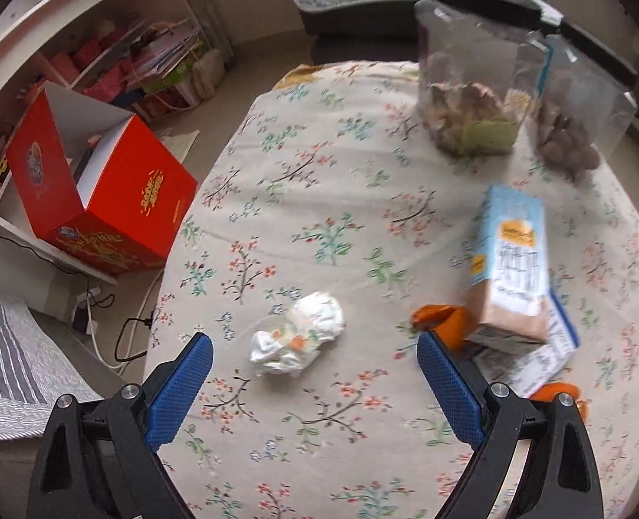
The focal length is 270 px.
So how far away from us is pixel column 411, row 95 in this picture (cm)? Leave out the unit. 25.1
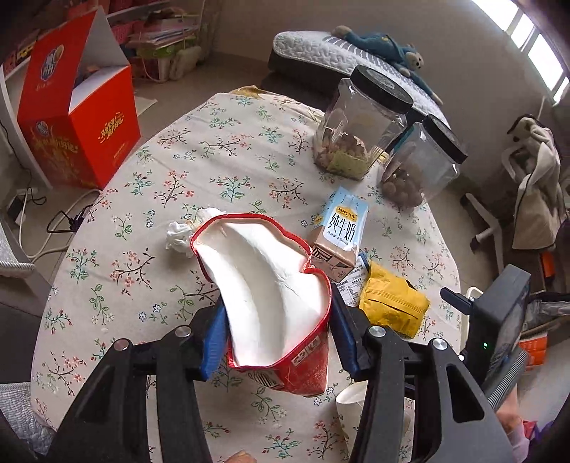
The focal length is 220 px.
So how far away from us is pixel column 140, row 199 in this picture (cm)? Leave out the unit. 22.9
